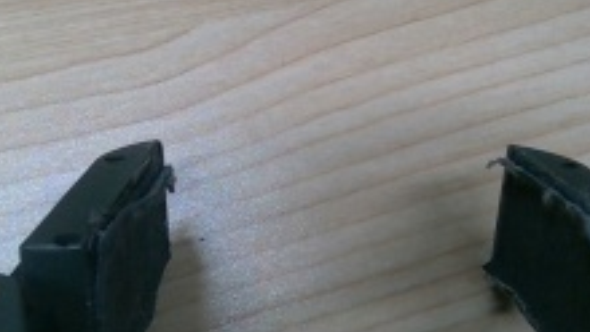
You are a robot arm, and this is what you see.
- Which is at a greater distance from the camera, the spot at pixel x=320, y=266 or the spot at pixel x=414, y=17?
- the spot at pixel x=414, y=17
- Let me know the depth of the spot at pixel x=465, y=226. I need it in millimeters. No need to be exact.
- 114 mm
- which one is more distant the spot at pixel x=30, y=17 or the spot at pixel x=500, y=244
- the spot at pixel x=30, y=17
